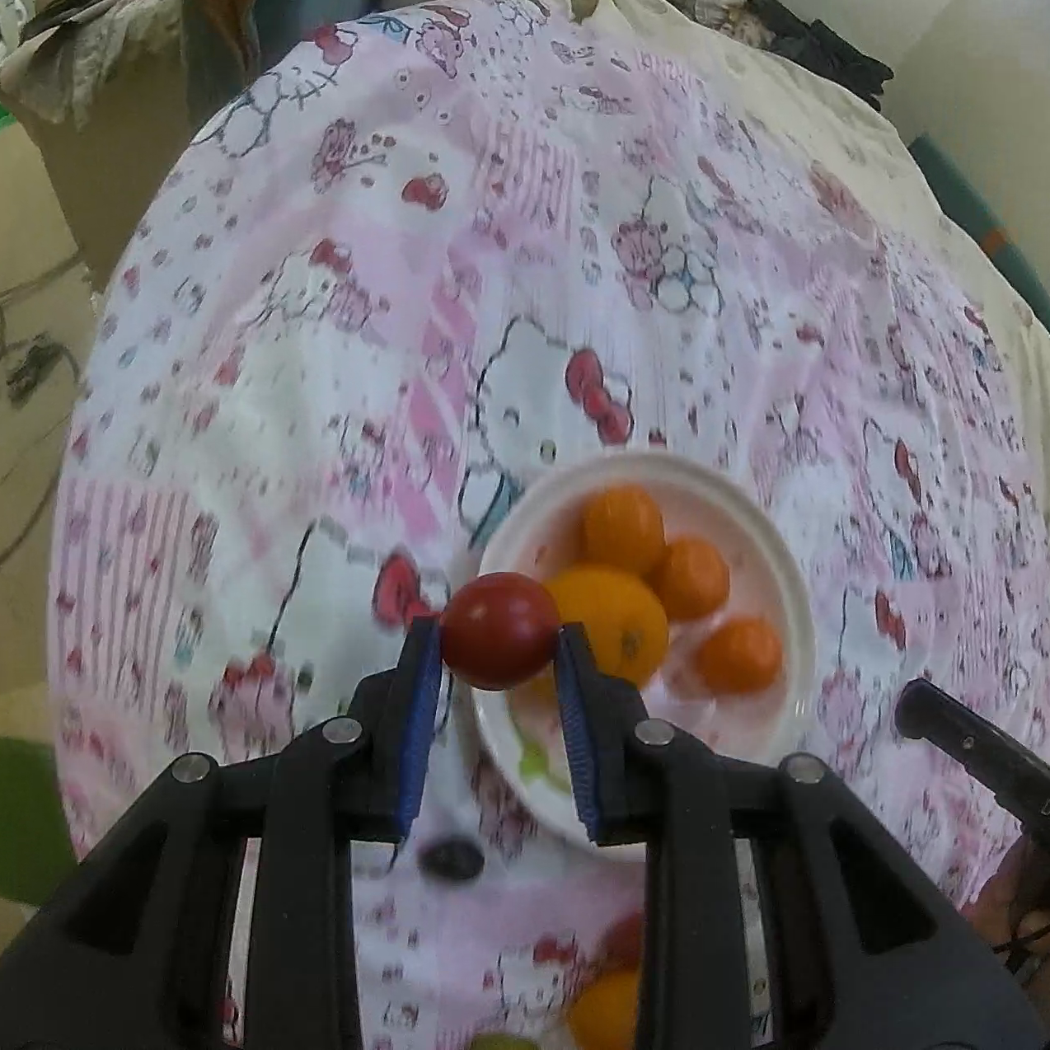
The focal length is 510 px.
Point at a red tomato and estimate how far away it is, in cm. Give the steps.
Pixel: (503, 624)
Edges: (495, 572), (505, 689)
Apparent span = √((505 - 495)² + (689 - 572)²) = 117 px
Physical span ≈ 3.0 cm
Distance = focal length × physical span / apparent span = 510 × 3.0 / 117 = 13.1 cm
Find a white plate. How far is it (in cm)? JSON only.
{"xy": [760, 728], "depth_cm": 22.9}
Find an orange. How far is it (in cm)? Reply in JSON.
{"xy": [622, 519], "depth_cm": 21.8}
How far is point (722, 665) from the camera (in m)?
0.223
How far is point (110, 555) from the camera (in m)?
0.187
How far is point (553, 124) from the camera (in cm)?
33.6
